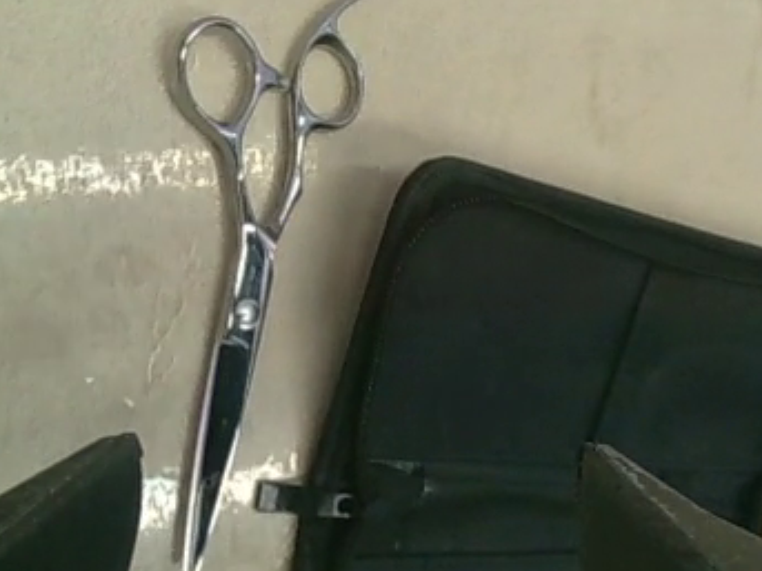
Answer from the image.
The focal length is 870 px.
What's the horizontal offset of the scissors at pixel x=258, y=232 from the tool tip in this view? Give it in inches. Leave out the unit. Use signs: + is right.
-1.2
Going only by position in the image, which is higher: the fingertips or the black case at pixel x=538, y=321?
the black case at pixel x=538, y=321
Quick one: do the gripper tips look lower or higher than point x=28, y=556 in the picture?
higher
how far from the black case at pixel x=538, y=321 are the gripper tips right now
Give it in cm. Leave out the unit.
14.3
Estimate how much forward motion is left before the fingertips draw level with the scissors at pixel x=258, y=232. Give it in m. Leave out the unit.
0.093
